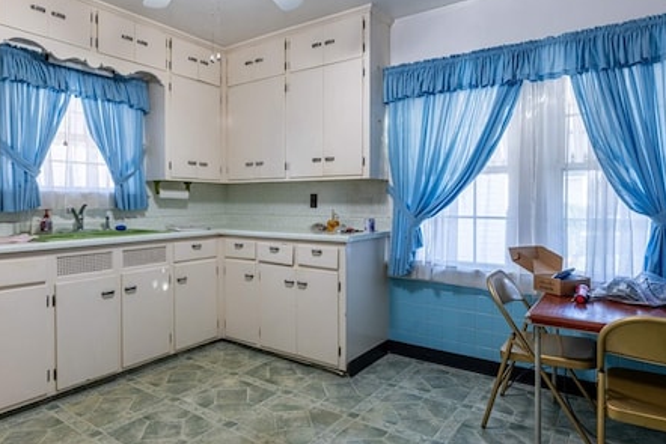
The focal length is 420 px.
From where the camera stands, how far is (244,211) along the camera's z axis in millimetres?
4372

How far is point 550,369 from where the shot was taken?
9.45 ft

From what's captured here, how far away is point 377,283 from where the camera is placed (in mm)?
3360

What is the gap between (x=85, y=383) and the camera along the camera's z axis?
2669 millimetres

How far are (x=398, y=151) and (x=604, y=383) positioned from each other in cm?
203

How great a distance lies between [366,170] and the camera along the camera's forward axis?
3213 mm

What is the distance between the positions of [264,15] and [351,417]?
2.91 m

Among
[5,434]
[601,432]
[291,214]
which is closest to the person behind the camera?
[601,432]

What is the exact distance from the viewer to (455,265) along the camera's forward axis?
317cm

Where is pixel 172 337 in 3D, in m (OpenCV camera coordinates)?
(-1.25, 0.89, 3.23)

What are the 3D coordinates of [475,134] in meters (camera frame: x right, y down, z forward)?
(0.98, -0.61, 3.00)

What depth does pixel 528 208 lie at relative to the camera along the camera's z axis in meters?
2.87

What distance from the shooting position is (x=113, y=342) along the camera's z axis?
9.27 feet

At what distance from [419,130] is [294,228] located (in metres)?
1.47

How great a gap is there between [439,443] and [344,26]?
286 cm

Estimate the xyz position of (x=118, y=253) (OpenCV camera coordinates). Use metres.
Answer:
(-1.49, 0.22, 2.86)

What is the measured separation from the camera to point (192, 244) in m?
3.37

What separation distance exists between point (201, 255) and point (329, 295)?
1.17 meters

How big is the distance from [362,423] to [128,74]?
2.97 meters

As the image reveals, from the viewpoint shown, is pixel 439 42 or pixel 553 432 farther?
pixel 439 42

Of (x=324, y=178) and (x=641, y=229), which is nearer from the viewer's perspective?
(x=641, y=229)

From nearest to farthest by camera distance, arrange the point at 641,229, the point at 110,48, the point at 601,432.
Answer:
the point at 601,432 < the point at 641,229 < the point at 110,48
